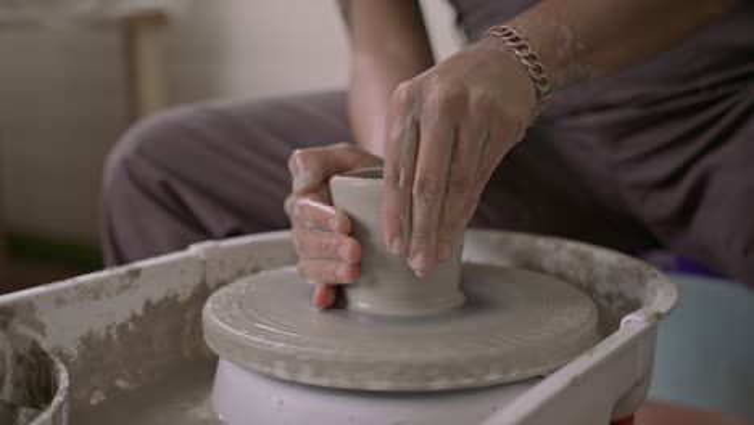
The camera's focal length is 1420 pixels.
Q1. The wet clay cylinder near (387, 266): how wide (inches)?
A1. roughly 3.7 in

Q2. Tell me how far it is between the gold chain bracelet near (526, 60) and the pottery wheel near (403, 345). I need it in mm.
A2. roughly 230 mm

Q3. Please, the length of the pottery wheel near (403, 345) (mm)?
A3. roughly 272 mm

